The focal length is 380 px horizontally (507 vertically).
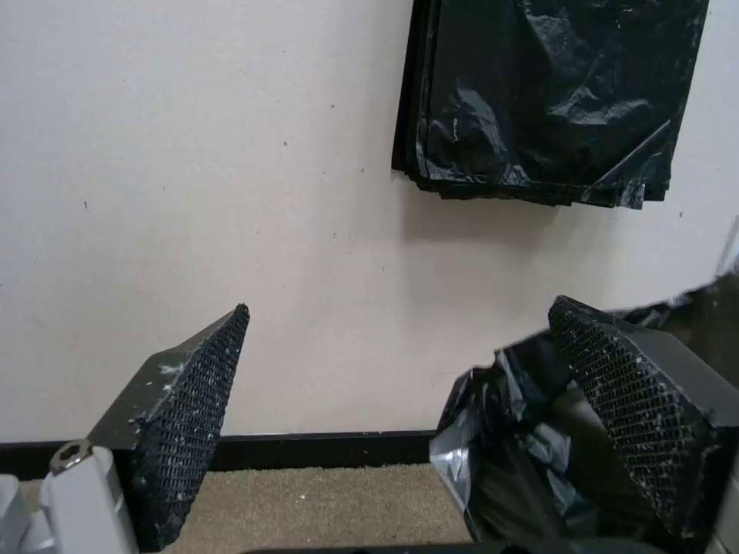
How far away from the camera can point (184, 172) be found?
500 mm

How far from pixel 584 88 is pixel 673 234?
0.343 meters

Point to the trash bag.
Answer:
[500, 432]

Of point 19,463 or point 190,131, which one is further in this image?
point 19,463

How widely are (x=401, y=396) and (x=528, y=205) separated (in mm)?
317

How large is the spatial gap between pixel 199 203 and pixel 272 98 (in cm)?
14.8

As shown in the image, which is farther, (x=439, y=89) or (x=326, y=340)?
(x=326, y=340)

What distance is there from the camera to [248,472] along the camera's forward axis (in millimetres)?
654

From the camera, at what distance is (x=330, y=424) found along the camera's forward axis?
660mm

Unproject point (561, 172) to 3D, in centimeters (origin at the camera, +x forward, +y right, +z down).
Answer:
(47.1, 24.3, -10.3)

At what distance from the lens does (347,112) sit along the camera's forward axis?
503 millimetres

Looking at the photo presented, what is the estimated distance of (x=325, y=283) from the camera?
57.6 centimetres

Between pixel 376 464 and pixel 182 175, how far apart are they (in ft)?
1.588

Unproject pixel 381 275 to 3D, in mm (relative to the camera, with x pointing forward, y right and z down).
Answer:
(585, 20, -6)

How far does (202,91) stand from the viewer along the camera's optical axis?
473mm

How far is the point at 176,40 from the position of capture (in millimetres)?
452

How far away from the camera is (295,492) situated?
633 mm
